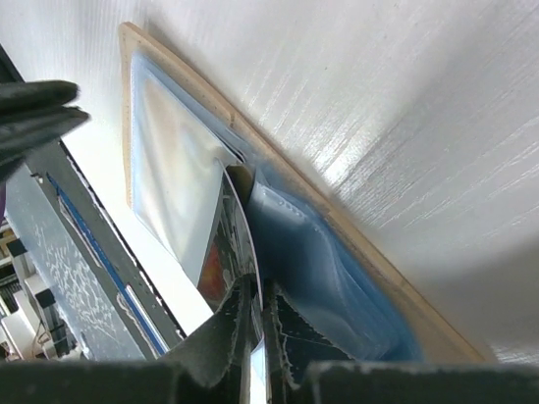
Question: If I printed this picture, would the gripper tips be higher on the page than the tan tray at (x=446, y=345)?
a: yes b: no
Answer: a

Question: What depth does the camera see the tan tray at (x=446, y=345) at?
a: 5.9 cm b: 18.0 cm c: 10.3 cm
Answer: c

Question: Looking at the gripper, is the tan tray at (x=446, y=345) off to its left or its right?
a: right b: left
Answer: a

